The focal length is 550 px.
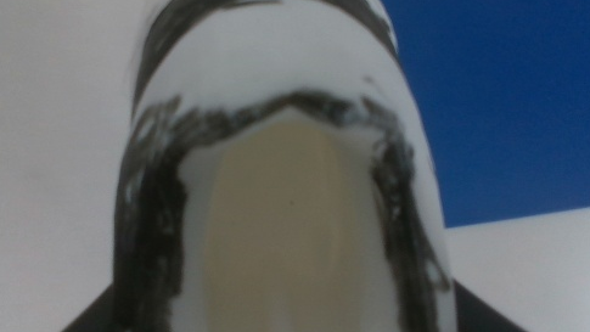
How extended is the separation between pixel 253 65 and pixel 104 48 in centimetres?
10.4

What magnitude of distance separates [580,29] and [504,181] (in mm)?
66

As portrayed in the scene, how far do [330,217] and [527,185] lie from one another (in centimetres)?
15.5

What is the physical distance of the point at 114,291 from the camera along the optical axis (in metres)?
0.098

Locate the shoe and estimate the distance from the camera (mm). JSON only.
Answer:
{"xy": [281, 180], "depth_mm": 112}

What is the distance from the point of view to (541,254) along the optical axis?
0.819 feet

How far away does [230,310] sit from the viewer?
0.330 ft

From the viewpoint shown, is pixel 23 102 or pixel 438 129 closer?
pixel 23 102

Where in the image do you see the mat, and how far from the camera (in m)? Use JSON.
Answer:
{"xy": [531, 82], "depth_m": 0.225}

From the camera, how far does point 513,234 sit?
24.5cm

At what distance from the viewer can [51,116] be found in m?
0.207

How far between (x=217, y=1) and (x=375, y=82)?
0.065m

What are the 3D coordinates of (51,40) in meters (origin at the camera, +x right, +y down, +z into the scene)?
(-0.090, -0.047, 0.200)

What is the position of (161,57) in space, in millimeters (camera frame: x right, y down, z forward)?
(-48, -39, 195)

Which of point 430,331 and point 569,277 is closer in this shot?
point 430,331

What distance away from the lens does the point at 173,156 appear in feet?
0.280

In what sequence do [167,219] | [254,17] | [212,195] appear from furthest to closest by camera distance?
[254,17]
[212,195]
[167,219]

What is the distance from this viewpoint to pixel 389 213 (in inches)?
7.61

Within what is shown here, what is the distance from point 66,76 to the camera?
0.204 m
